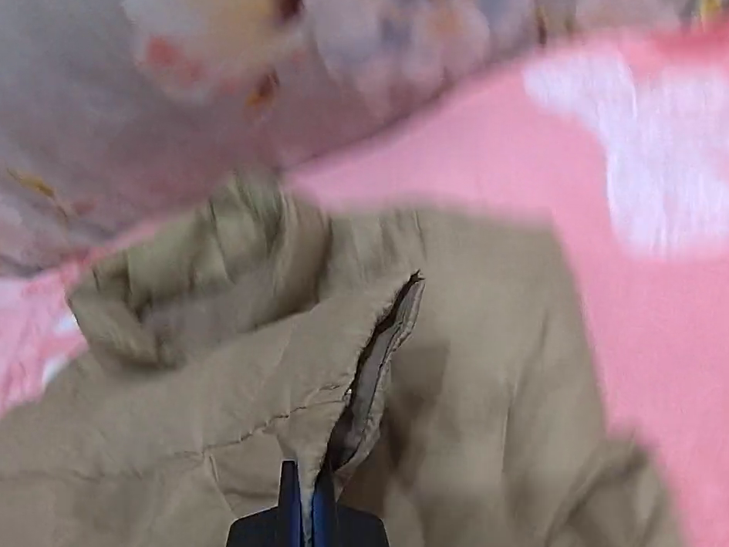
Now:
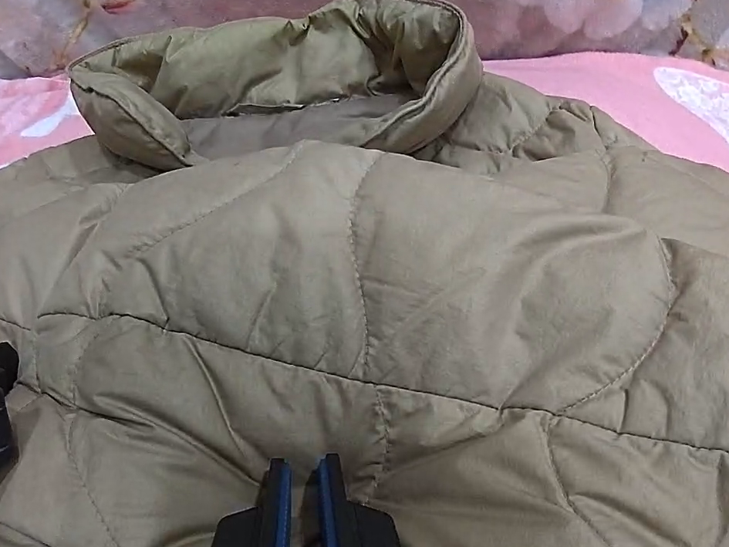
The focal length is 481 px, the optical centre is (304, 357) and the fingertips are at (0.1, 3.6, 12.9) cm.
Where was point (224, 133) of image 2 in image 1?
[186, 315]
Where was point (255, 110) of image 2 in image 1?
[203, 287]
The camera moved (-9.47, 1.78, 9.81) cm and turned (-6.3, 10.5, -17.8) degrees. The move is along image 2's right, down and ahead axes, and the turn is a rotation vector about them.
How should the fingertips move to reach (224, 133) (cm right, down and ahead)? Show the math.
Match in image 1: (186, 315)
Lens distortion: significant, but it mostly cancels in the depth
Without the rotation = (186, 315) rotated by (6.3, -10.5, 17.8) degrees = (114, 206)
Disparity in x = 114 - 224 = -110 px
Pixels from centre = 114 - 304 = -190 px
Depth = (focal length * move right - pixels from centre * move ahead) / disparity = (481 * (-9.47) - (-190) * 9.81) / (-110) = (-4555.07 - (-1863.9)) / (-110) = -2691.17 / (-110) = 24.5 cm
Right of the camera ~ -4.5 cm
Down from the camera ~ -12.5 cm
From the fingertips = (right, down, depth) - fingertips = (-4.5, -12.5, 24.5) - (0.1, 3.6, 12.9) = (-4.6, -16.1, 11.6) cm
Between the fingers? no
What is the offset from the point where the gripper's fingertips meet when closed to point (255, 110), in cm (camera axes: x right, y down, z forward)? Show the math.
Match in image 1: (203, 287)
Lens distortion: significant, but it mostly cancels in the depth
Without the rotation = (203, 287) rotated by (6.3, -10.5, 17.8) degrees = (141, 183)
Disparity in x = 141 - 255 = -114 px
Pixels from centre = 141 - 304 = -163 px
Depth = (focal length * move right - pixels from centre * move ahead) / disparity = (481 * (-9.47) - (-163) * 9.81) / (-114) = (-4555.07 - (-1599.03)) / (-114) = -2956.04 / (-114) = 25.9 cm
Right of the camera ~ -2.9 cm
Down from the camera ~ -14.7 cm
From the fingertips = (right, down, depth) - fingertips = (-2.9, -14.7, 25.9) - (0.1, 3.6, 12.9) = (-3.0, -18.3, 13.0) cm
Between the fingers? no
